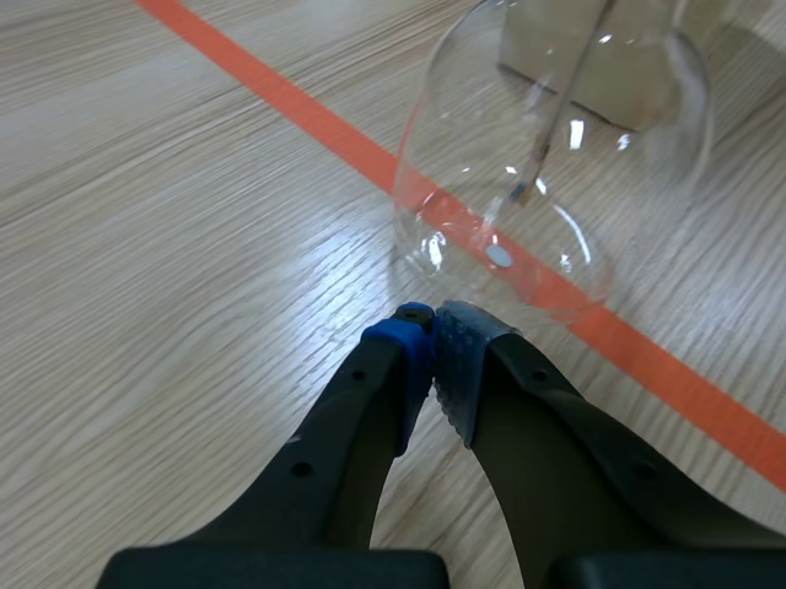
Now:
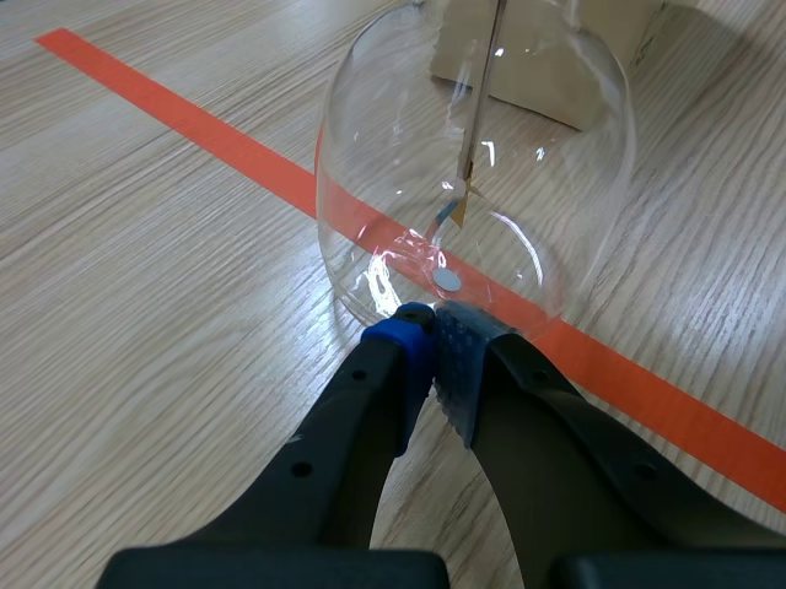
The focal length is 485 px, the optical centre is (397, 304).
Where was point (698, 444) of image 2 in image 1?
[721, 432]
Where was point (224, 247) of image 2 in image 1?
[290, 200]
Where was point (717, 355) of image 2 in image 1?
[745, 355]
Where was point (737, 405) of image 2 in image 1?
[760, 401]
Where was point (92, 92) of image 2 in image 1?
[168, 40]
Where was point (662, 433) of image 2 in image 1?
[690, 418]
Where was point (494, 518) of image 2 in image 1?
hidden
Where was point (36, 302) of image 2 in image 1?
[112, 230]
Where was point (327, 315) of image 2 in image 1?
[385, 275]
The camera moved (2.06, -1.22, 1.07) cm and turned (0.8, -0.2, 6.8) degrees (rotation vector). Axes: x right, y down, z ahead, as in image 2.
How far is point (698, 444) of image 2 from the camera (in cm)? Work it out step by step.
Same point in image 1: (721, 432)
Lens distortion: small
Without the rotation = (721, 432) rotated by (-0.8, 0.2, -6.8) degrees = (738, 400)
Disparity in y = 400 − 444 = -44 px
Pixels from centre = 400 − 304 = 96 px
Depth = (focal length × move down − pixels from centre × move ahead) / disparity = (485 × (-1.22) − 96 × 1.07) / (-44) = (-591.7 − 102.72) / (-44) = -694.42 / (-44) = 15.8 cm
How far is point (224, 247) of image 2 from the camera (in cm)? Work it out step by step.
Same point in image 1: (290, 200)
Lens distortion: small
Without the rotation = (290, 200) rotated by (-0.8, 0.2, -6.8) degrees = (281, 220)
Disparity in x = 281 − 224 = 57 px
Pixels from centre = 281 − 397 = -116 px
Depth = (focal length × move right − pixels from centre × move ahead) / disparity = (485 × 2.06 − (-116) × 1.07) / 57 = (999.1 − (-124.12)) / 57 = 1123.22 / 57 = 19.7 cm
